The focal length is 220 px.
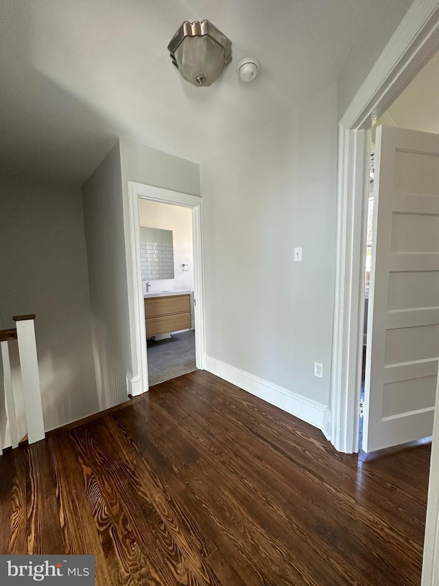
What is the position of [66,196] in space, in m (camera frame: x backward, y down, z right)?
(-3.41, -1.48, -2.36)

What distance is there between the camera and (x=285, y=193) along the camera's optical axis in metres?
1.81

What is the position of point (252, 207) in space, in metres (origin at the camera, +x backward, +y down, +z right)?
(-2.08, -0.80, 0.31)

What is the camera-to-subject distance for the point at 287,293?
1.88 m

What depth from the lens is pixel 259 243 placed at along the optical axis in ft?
6.77

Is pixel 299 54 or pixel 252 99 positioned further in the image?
pixel 252 99

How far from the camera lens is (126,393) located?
2510 millimetres

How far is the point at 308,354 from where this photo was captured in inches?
70.4

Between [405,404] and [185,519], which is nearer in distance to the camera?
[185,519]

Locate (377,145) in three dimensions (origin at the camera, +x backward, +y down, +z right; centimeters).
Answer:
(-129, -86, 92)

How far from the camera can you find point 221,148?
2.30 metres

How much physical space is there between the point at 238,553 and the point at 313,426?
1.04 meters

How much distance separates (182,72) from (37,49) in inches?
31.2

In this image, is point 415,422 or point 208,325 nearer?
point 415,422

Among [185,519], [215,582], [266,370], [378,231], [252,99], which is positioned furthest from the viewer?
[266,370]

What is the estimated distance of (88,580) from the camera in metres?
0.89

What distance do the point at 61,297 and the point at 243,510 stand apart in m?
3.64

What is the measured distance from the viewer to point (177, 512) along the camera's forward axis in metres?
1.14

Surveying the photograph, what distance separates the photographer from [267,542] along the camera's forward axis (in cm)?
101

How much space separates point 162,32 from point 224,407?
8.48 ft

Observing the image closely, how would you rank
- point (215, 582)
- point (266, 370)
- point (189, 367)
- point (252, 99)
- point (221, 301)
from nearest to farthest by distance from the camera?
1. point (215, 582)
2. point (252, 99)
3. point (266, 370)
4. point (221, 301)
5. point (189, 367)

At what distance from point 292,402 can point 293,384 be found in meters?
0.16

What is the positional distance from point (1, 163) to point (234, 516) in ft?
13.3
